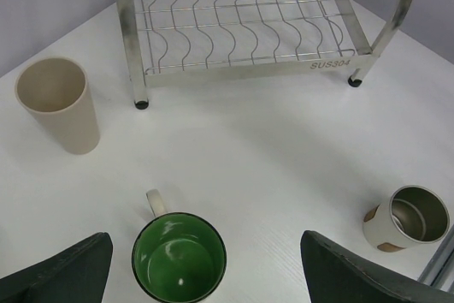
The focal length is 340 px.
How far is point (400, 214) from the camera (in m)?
0.48
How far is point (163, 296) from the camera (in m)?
0.43
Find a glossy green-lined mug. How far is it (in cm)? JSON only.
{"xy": [178, 252], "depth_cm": 46.0}
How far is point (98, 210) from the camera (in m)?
0.49
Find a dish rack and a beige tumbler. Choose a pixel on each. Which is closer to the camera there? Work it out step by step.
Dish rack: pixel (193, 36), depth ≈ 55.2 cm
Beige tumbler: pixel (53, 89), depth ≈ 45.8 cm
Comparison: 45.8 < 55.2
Closer: beige tumbler
